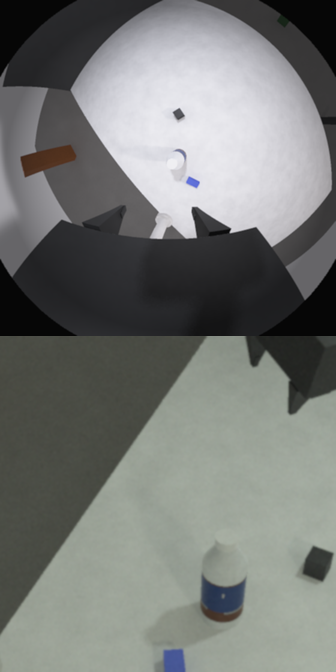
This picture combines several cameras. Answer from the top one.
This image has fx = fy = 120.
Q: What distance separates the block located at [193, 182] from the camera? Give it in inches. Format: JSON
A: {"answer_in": 18.7}
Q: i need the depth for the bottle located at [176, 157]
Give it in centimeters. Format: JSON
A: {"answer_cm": 36.0}
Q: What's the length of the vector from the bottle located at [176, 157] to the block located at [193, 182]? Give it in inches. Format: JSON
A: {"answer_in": 6.5}
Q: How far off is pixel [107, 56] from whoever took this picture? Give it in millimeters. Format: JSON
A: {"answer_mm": 416}
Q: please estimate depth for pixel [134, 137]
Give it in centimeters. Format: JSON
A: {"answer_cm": 51.0}
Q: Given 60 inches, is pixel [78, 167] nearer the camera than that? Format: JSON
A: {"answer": false}
